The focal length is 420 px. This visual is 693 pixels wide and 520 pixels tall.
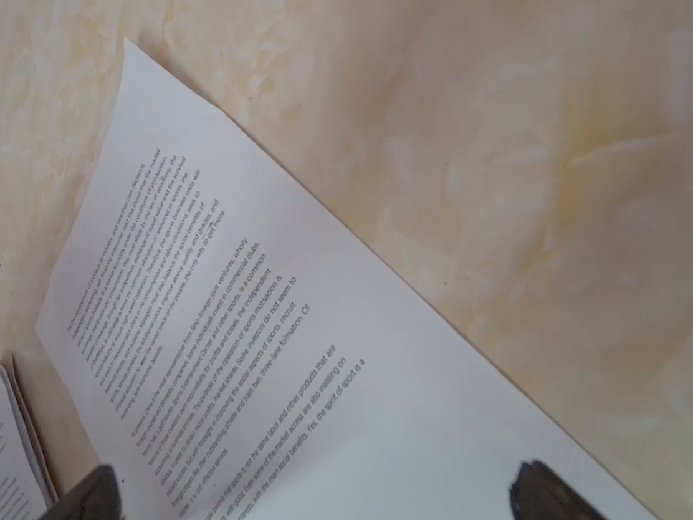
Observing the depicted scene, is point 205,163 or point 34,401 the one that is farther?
point 34,401

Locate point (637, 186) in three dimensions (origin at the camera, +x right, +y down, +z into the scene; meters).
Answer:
(0.084, -0.020, 0.127)

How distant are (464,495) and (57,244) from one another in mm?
278

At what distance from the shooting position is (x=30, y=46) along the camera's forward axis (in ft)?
0.906

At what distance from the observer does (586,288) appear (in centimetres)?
13.4

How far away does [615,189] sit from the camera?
12.9 cm

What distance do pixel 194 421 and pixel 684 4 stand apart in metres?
0.243

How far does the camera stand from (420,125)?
155 millimetres

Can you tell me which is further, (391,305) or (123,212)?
(123,212)

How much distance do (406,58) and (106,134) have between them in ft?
0.611

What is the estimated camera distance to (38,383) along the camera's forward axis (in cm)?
28.5

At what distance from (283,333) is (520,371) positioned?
0.314 feet

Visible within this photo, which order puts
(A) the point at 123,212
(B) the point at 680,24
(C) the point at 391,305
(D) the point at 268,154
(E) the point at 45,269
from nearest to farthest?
(B) the point at 680,24 → (C) the point at 391,305 → (D) the point at 268,154 → (A) the point at 123,212 → (E) the point at 45,269

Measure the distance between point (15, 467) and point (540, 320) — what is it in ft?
1.200

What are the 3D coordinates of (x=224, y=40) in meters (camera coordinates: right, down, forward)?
(-0.059, -0.099, 0.196)

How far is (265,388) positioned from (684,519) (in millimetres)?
148

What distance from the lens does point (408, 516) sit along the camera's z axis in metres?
0.163

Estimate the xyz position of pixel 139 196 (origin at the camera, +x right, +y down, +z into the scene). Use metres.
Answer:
(-0.117, -0.034, 0.227)

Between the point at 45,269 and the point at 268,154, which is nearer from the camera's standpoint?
the point at 268,154

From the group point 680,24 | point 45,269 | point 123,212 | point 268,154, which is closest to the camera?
point 680,24

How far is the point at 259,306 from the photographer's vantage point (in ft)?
0.629

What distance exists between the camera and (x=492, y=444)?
0.487 ft

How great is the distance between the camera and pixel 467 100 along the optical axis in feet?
0.482
